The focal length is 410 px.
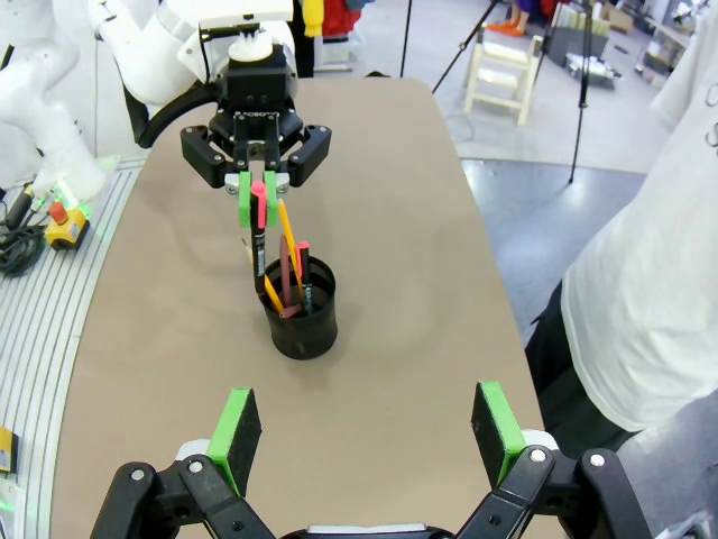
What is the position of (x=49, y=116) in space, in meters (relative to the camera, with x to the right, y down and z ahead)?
(-0.644, -0.347, 0.624)

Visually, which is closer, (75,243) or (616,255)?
(616,255)

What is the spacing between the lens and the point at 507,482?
8.4 centimetres

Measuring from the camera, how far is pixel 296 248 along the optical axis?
43.1cm

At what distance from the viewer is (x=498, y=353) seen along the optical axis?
48.8 centimetres

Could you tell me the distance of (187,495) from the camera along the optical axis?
8.9 cm

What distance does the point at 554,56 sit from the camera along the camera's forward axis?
3.284 m

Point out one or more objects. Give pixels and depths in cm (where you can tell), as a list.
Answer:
- orange-yellow pen (290, 241): 42.3 cm
- black mesh pen holder (301, 314)
- pinkish-red pen (301, 264): 43.5 cm
- dark pen (258, 241)

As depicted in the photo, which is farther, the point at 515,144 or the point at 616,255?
the point at 515,144

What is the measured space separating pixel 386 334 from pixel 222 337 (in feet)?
0.678

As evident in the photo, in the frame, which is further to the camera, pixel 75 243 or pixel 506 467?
pixel 75 243

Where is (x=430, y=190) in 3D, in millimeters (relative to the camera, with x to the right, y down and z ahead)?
(122, -153, 662)

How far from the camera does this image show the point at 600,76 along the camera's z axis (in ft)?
10.013

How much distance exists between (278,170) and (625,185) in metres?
2.721

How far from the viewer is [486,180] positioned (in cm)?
215.5

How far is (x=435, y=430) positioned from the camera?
432 millimetres

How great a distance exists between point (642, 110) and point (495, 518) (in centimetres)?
435.8

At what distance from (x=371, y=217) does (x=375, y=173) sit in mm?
108
